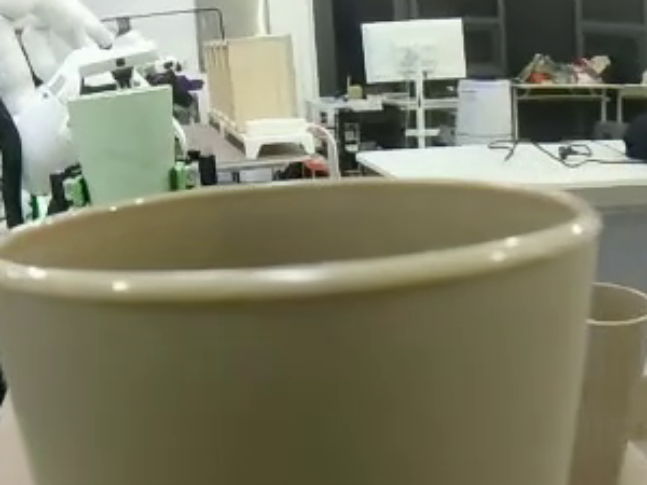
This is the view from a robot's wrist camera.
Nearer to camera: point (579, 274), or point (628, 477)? point (579, 274)
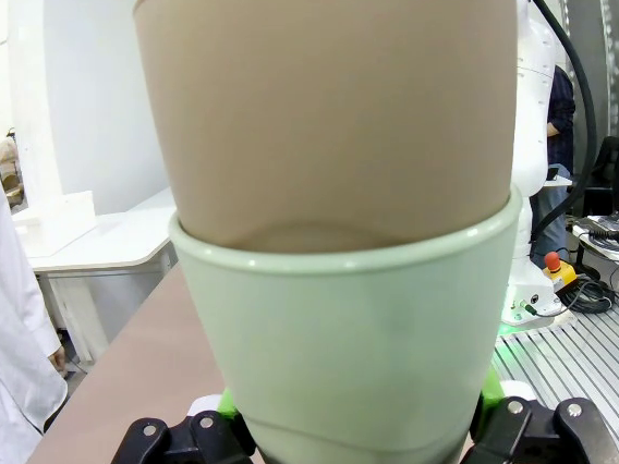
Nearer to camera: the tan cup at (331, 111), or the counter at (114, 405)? tan cup
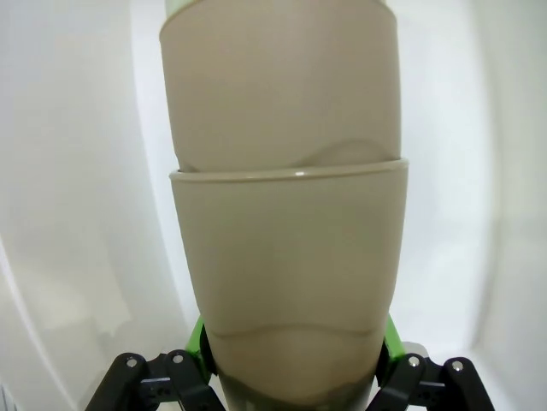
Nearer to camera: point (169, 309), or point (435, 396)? point (435, 396)
